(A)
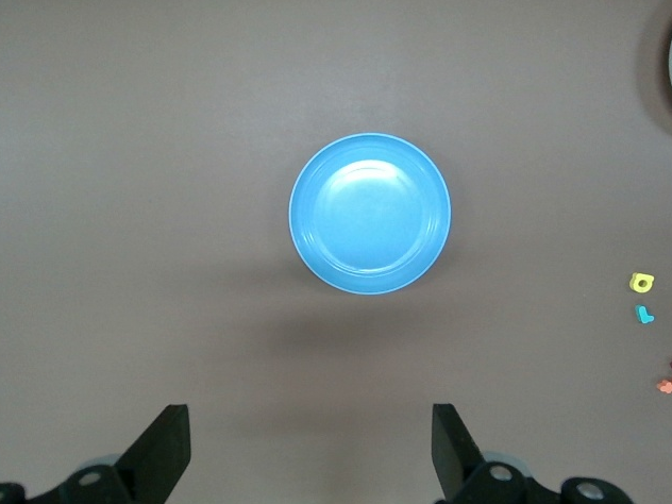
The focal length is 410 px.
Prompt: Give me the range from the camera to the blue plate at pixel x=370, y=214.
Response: 52.3 cm

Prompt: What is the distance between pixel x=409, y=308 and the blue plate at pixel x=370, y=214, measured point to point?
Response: 13.8 cm

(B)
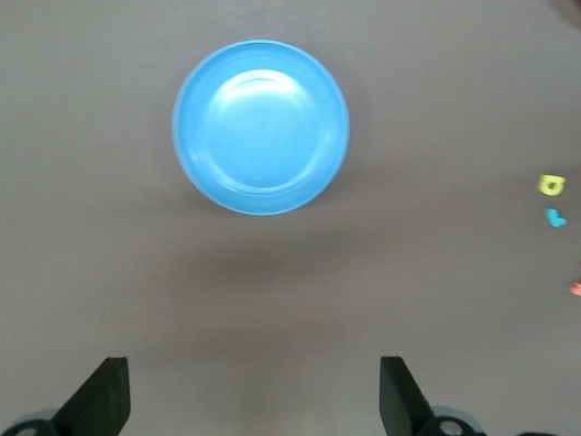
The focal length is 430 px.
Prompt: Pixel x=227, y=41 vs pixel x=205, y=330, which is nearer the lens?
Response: pixel x=227, y=41

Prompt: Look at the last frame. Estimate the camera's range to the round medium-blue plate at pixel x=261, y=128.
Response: 50.0 cm

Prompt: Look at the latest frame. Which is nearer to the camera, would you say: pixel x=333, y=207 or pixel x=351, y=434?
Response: pixel x=333, y=207

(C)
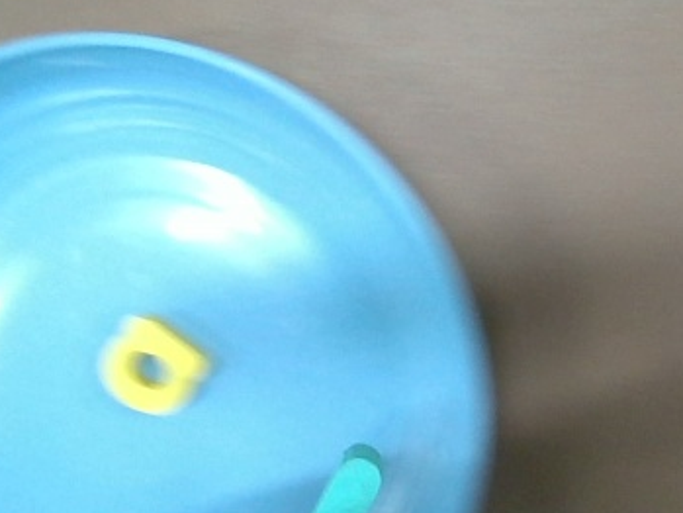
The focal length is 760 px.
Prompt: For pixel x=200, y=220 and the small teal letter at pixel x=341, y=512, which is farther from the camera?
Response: pixel x=200, y=220

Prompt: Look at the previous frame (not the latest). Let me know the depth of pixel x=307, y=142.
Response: 50.7 cm

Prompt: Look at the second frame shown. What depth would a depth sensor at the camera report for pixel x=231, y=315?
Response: 56.7 cm

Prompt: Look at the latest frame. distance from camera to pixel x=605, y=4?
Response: 20.3 cm

